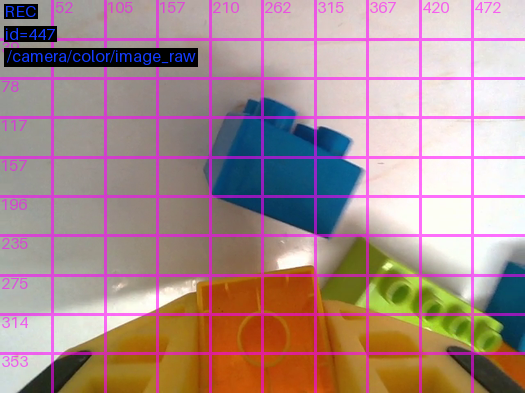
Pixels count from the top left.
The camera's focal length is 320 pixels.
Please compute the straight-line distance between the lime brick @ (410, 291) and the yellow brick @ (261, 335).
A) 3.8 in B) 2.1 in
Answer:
B
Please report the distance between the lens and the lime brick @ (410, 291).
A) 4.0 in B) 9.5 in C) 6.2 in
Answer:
A
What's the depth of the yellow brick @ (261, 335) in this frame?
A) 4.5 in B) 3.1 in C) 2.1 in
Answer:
B
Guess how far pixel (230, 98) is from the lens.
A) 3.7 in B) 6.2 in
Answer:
A
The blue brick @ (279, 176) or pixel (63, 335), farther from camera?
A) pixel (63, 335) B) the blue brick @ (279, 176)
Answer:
A
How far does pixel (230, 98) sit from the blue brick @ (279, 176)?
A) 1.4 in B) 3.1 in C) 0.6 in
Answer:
A
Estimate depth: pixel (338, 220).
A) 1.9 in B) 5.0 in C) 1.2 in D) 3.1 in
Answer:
D
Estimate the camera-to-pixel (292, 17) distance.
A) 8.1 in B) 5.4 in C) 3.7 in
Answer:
C
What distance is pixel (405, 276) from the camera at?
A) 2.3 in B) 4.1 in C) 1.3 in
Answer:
B
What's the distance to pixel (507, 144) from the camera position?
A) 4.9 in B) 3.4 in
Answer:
A
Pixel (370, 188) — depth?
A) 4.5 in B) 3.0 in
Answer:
A
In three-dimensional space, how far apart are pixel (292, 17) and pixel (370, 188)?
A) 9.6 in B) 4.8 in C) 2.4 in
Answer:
C
